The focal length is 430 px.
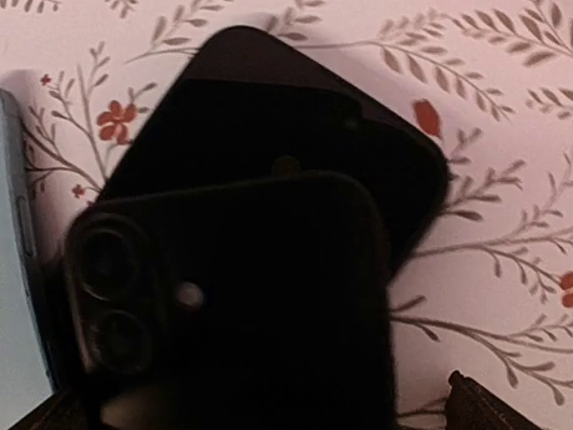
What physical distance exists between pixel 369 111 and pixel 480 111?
3.2 centimetres

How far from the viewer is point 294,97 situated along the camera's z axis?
9.7 cm

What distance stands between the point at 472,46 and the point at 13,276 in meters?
0.141

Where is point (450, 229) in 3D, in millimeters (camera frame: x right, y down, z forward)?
(41, 4, 101)

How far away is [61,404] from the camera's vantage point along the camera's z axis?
82 mm

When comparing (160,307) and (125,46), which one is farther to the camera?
(125,46)

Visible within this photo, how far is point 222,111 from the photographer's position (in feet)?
0.324

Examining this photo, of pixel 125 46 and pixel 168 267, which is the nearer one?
pixel 168 267

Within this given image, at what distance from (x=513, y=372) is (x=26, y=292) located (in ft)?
0.433

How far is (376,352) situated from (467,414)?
30 millimetres

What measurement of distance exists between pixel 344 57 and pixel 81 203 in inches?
3.29

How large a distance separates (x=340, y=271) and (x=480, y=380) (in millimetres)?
53

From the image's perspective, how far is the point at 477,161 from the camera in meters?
0.101

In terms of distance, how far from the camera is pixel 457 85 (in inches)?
4.01

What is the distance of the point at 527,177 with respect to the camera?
0.099 m

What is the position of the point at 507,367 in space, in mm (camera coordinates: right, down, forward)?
(59, 41, 98)

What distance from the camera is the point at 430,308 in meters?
0.101

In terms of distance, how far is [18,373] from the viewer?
0.317 ft

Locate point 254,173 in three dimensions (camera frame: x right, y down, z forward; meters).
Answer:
(-0.007, -0.010, 0.098)

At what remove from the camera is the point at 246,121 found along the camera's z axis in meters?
0.098
